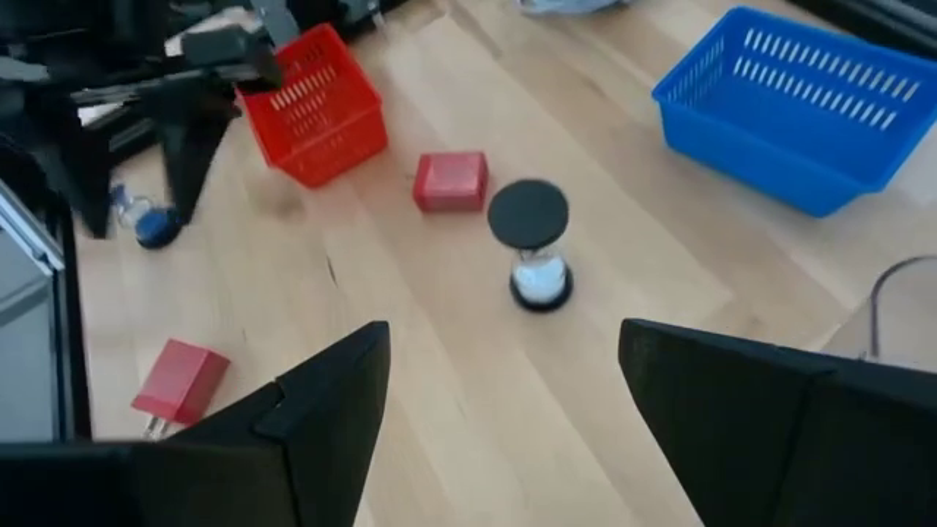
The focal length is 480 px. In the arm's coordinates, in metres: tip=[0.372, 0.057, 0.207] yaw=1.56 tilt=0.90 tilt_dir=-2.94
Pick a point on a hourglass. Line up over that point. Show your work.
Hourglass: pixel (529, 211)
Going straight down, the gripper lands at: (572, 459)
Error right in the image ≈ -0.006 m
Error up in the image ≈ 0.121 m
Image right, in the arm's axes = (cos(yaw), sin(yaw)) = (cos(1.56), sin(1.56)) = (0.011, 1.000)
Image up, in the arm's axes = (-sin(yaw), cos(yaw)) = (-1.000, 0.011)
Move = error right * image right + error up * image up = -0.006 * (0.011, 1.000) + 0.121 * (-1.000, 0.011) = (-0.121, -0.005) m
Target = tip + move = (0.372, 0.057) + (-0.121, -0.005) = (0.251, 0.052) m
Length of the move = sqrt((-0.121)^2 + (-0.005)^2) = 0.121 m
Already lined up (within 0.02 m)? 0.121 >= 0.02, so no
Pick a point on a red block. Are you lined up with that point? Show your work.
Red block: pixel (450, 185)
Going straight down, the gripper lands at: (572, 459)
Error right in the image ≈ -0.075 m
Error up in the image ≈ 0.206 m
Image right, in the arm's axes = (cos(yaw), sin(yaw)) = (cos(1.56), sin(1.56)) = (0.011, 1.000)
Image up, in the arm's axes = (-sin(yaw), cos(yaw)) = (-1.000, 0.011)
Move = error right * image right + error up * image up = -0.075 * (0.011, 1.000) + 0.206 * (-1.000, 0.011) = (-0.207, -0.073) m
Target = tip + move = (0.372, 0.057) + (-0.207, -0.073) = (0.165, -0.016) m
Length of the move = sqrt((-0.207)^2 + (-0.073)^2) = 0.219 m
Lined up (within 0.02 m)? 0.219 >= 0.02, so no
